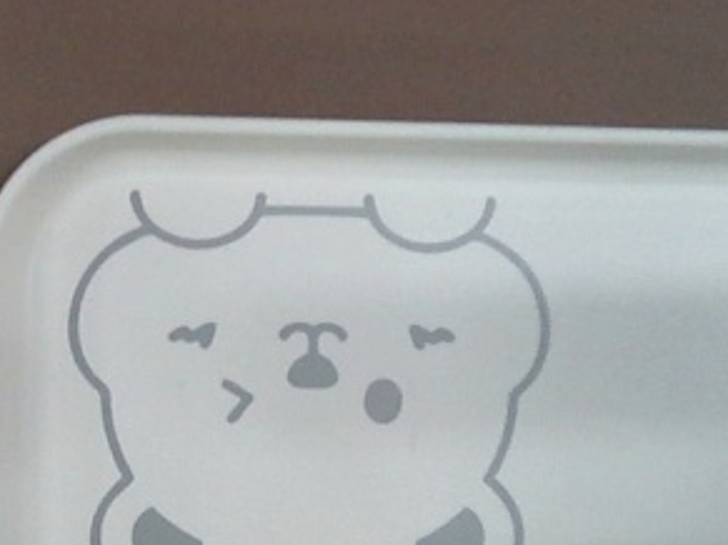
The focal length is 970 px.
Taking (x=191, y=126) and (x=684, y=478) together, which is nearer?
(x=191, y=126)

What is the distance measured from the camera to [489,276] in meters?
0.22

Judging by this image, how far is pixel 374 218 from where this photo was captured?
214mm

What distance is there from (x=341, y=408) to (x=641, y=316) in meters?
0.07

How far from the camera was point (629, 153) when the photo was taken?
22.2 centimetres

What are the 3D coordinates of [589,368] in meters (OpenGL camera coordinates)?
(0.048, -0.021, -0.221)

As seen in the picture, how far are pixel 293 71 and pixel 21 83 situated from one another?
0.192ft

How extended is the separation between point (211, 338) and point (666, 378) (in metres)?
0.10

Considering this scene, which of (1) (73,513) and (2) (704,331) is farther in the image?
(2) (704,331)

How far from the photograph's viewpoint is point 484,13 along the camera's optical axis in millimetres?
224

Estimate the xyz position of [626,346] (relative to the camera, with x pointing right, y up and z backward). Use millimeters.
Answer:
(56, -17, -224)

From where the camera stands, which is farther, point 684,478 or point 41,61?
point 684,478

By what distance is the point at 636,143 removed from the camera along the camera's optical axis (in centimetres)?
21.9

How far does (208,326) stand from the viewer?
204mm

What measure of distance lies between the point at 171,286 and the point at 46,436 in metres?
0.04

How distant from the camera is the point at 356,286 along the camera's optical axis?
0.695 ft

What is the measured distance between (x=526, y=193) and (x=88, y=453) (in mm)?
110

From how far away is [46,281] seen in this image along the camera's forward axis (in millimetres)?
197

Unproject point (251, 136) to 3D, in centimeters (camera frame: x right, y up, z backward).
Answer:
(-2.4, 2.8, -20.3)

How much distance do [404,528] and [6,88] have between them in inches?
5.03

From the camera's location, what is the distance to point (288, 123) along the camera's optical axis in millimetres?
204
